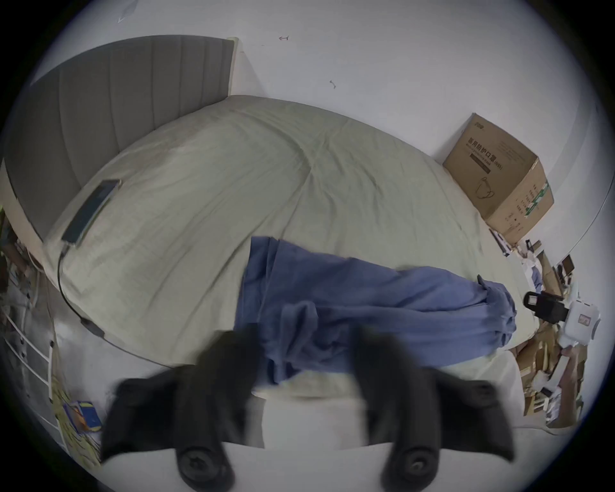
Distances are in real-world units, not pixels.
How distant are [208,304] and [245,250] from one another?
7.9 cm

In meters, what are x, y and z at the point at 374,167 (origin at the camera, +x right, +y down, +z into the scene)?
(0.195, -0.232, 0.474)

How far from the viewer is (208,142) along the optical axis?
354 mm

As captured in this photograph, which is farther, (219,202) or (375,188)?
(375,188)

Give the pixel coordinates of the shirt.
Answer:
(383, 306)

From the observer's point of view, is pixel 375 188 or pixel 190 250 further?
pixel 375 188

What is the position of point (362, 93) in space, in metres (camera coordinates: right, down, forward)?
(0.310, -0.878, 0.770)

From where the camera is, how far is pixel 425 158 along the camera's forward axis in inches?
33.25

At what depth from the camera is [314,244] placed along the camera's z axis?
0.25 metres

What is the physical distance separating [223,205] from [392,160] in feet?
1.96

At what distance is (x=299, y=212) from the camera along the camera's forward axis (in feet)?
0.91

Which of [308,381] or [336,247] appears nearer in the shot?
[308,381]

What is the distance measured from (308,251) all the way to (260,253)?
2.34 inches

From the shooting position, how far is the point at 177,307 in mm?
151

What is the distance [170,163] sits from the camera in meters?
0.28

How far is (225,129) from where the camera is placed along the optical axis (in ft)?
1.36

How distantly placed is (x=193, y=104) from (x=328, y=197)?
75.1 centimetres

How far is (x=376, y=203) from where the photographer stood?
1.171ft

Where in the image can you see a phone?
(91, 210)
